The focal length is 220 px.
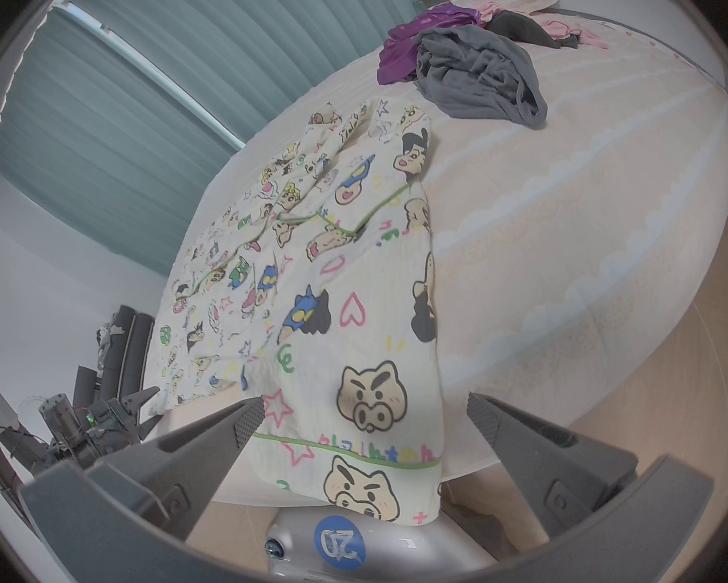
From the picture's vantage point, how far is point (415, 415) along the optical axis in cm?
10.2

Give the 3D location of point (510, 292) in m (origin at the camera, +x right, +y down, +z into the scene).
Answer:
(0.080, 0.000, 0.105)

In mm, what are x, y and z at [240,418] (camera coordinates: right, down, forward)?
(-47, 48, 67)

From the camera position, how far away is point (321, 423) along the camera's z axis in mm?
123

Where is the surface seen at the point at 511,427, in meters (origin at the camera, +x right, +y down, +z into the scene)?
(0.050, 0.045, 0.056)

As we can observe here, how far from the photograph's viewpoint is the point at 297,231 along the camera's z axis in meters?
0.222

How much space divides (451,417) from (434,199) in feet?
0.486

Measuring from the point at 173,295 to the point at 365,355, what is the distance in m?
0.648

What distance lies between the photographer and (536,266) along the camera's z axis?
0.334ft

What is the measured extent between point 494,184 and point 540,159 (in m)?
0.049

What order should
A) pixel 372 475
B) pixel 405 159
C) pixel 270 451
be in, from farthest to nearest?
pixel 405 159, pixel 270 451, pixel 372 475

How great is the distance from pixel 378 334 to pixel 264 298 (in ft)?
0.455

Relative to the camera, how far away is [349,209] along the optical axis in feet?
0.586

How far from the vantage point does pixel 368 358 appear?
12.5 cm

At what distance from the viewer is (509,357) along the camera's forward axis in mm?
94

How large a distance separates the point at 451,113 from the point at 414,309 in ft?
0.745

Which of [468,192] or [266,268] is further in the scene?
[266,268]

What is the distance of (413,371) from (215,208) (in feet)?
2.439

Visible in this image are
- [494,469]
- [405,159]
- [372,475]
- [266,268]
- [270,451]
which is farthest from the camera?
[266,268]

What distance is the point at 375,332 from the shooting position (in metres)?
0.129

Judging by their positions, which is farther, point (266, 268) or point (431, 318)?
point (266, 268)

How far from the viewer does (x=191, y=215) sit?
4.776 ft

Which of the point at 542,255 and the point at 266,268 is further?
the point at 266,268
